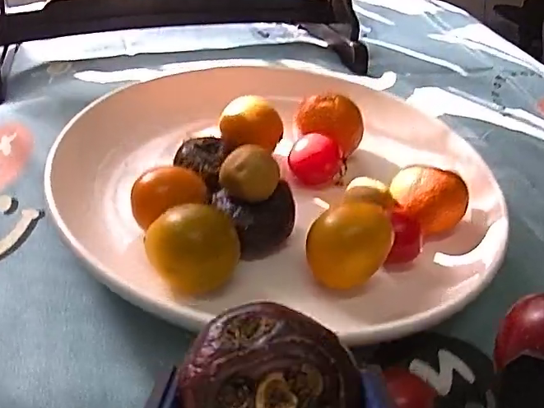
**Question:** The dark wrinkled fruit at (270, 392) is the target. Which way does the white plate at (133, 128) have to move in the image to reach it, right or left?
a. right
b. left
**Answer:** a.

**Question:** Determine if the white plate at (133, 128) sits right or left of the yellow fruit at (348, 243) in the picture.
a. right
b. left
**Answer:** b.

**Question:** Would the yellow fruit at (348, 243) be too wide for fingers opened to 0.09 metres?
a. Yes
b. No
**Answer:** b.

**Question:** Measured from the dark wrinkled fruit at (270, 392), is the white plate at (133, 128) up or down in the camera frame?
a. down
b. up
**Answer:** b.

